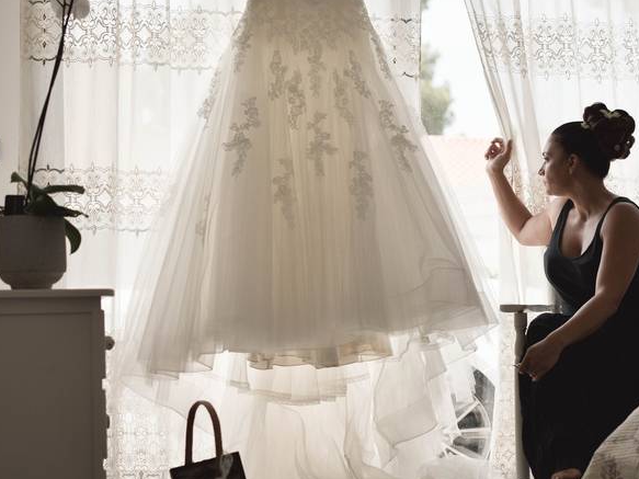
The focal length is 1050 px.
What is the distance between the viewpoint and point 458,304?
2780 millimetres

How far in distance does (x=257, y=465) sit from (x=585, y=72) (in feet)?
6.12

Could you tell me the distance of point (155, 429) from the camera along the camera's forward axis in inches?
133

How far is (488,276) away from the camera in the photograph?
301 cm

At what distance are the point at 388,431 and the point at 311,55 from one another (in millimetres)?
1099

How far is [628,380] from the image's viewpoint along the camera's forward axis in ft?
9.75

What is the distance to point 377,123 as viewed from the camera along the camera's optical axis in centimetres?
303

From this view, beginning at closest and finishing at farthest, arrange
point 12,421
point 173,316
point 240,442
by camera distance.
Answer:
1. point 12,421
2. point 173,316
3. point 240,442

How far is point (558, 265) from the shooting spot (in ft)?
10.6

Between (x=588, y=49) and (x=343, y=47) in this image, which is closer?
(x=343, y=47)

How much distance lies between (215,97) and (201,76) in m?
0.46

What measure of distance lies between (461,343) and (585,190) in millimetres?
771

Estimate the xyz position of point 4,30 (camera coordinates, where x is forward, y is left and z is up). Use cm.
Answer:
(368, 111, 74)

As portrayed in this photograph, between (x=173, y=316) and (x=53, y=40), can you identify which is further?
(x=53, y=40)

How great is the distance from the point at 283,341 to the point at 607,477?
2.81 ft

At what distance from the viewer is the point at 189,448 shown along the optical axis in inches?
98.3

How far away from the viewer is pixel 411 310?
2.75 m

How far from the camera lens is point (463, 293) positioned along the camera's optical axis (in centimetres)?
280

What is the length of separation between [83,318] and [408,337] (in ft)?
2.95

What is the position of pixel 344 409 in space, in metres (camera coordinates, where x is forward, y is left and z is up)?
(3.27, -0.08, -0.53)

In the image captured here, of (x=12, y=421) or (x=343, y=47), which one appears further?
(x=343, y=47)

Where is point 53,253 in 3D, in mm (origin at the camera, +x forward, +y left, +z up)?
(2427, 622, -33)

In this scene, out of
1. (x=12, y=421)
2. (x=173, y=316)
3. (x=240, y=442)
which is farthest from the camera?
(x=240, y=442)
